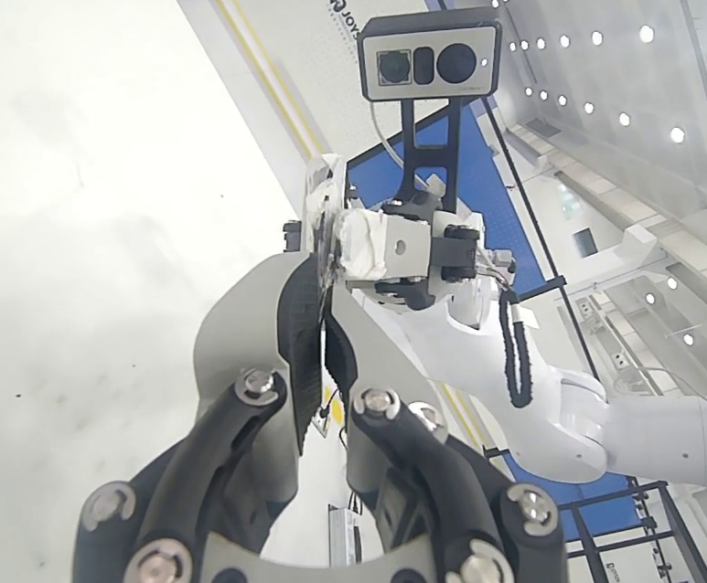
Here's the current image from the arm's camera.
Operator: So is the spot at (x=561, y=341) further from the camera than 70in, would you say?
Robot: Yes.
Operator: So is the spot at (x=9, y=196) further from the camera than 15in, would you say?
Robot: No.
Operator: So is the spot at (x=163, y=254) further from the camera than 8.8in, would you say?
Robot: Yes.
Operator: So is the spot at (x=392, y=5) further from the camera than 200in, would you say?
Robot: No.
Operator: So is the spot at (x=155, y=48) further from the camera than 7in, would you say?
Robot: Yes.
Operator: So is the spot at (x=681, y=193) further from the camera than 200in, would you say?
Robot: Yes.
